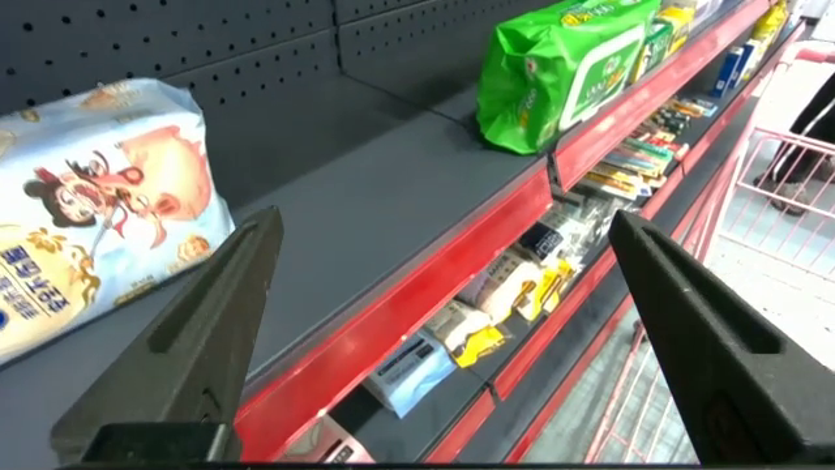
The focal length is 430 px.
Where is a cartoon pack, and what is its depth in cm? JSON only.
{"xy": [91, 195], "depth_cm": 23.2}
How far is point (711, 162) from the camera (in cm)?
163.3
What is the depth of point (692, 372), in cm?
9.4
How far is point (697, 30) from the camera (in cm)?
65.0
